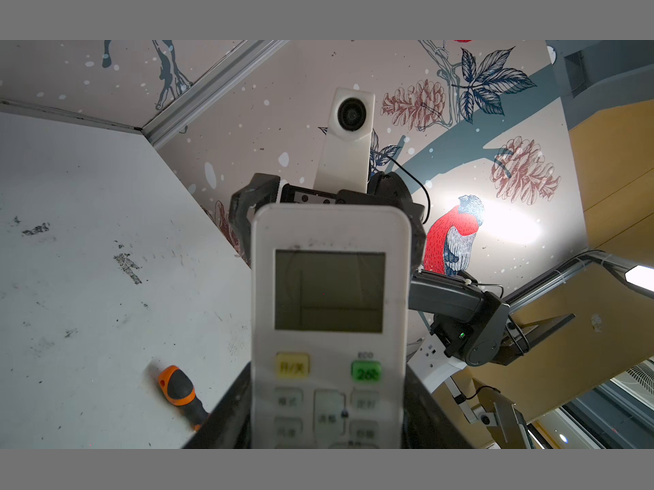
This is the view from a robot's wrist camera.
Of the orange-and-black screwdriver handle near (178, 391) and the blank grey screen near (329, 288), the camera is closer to the blank grey screen.
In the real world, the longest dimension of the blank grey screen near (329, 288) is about 0.037 meters.
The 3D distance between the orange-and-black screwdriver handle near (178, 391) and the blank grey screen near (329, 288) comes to 0.291 meters.
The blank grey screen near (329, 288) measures 0.026 meters across.
